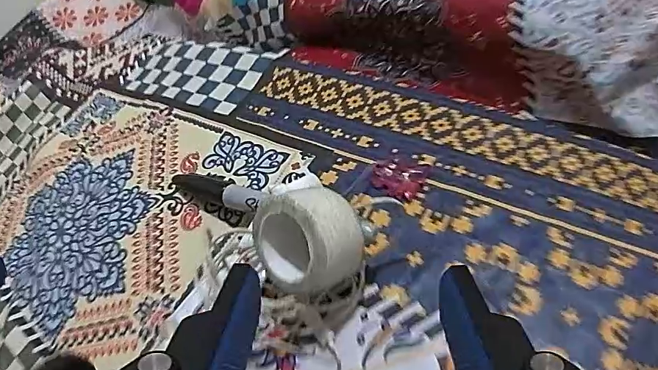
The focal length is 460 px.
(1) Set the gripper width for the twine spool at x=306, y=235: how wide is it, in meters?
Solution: Maybe 0.04 m.
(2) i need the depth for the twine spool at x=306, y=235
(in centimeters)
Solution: Maybe 16 cm.
